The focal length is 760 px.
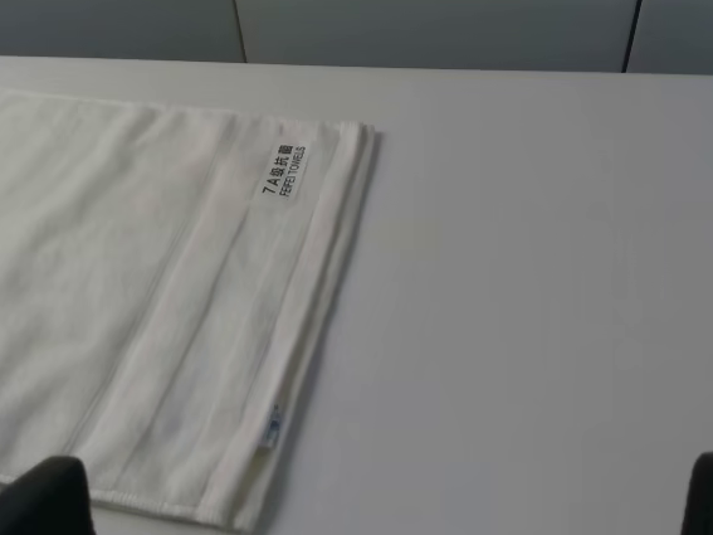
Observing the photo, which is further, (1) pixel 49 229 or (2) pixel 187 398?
(1) pixel 49 229

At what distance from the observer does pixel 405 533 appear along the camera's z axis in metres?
0.375

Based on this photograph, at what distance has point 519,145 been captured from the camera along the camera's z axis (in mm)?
559

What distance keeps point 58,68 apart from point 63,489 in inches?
23.86

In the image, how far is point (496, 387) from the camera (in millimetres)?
427

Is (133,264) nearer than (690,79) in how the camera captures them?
Yes

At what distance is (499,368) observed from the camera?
43.4 centimetres

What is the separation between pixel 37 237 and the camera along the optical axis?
1.686 feet

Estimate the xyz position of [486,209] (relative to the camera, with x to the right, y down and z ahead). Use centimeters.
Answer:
(8.7, -3.9, 51.8)

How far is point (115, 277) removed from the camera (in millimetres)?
488

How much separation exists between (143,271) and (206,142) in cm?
12.6

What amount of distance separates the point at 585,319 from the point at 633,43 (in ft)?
1.126

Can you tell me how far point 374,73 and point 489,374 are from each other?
0.295m

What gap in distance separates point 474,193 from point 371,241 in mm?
83

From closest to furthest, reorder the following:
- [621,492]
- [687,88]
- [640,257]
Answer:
[621,492] → [640,257] → [687,88]

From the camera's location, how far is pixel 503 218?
0.512 metres

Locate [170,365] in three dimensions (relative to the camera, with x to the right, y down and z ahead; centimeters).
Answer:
(-10.7, 5.7, 44.3)

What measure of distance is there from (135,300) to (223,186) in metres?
0.109

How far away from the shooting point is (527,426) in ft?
1.345

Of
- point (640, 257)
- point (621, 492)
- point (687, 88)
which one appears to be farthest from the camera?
point (687, 88)

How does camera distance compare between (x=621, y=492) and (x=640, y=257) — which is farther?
(x=640, y=257)

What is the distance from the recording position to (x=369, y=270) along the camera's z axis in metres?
0.487

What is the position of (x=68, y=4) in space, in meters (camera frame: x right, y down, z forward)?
(-0.269, -0.246, 0.731)
